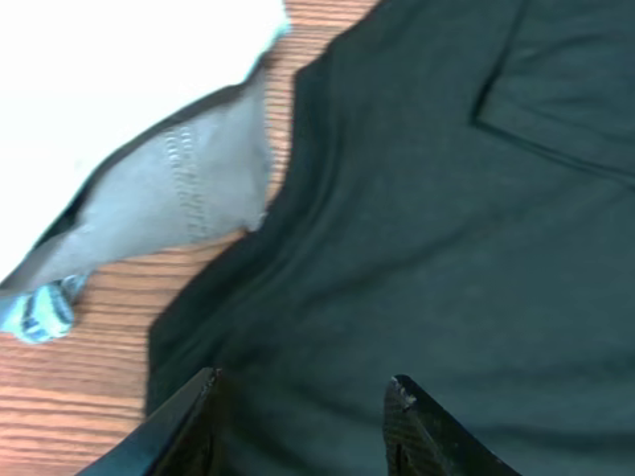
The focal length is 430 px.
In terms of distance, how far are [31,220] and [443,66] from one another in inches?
8.31

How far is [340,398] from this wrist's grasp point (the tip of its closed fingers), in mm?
151

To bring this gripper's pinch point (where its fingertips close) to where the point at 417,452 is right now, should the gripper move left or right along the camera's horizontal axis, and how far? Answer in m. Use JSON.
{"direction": "right", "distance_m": 0.020}

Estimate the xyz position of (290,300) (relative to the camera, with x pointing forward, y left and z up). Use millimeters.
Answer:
(236, 15, -34)

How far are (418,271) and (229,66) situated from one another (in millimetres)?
142

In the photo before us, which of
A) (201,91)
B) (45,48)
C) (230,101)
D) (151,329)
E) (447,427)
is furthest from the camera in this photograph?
(151,329)

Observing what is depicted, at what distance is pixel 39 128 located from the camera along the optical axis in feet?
0.454

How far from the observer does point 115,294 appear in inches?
9.28

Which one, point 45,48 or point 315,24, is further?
point 315,24

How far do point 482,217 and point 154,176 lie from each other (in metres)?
0.170

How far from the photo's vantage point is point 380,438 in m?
0.236

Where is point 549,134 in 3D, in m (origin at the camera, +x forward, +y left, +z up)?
(0.237, -0.127, 0.057)

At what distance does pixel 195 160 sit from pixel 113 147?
0.129 ft

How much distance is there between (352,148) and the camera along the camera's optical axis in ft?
0.776

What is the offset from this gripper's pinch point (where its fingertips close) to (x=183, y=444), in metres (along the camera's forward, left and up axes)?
(-0.029, 0.018, 0.002)

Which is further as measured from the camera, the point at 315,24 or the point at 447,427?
the point at 315,24

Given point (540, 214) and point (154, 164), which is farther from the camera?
point (540, 214)

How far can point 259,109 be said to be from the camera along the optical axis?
0.215 m

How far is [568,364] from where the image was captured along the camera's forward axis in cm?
23.6

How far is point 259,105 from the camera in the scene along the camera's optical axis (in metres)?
0.215

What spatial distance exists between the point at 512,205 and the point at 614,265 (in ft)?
0.213

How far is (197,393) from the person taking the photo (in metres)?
0.078

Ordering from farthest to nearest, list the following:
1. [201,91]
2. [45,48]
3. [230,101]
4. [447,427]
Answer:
[230,101], [201,91], [45,48], [447,427]

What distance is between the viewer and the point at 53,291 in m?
0.207

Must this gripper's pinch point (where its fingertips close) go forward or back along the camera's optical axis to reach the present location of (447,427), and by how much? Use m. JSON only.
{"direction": "back", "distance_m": 0.027}

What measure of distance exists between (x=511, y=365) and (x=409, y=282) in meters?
0.072

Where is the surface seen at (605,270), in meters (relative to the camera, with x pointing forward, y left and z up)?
(0.237, -0.158, -0.018)
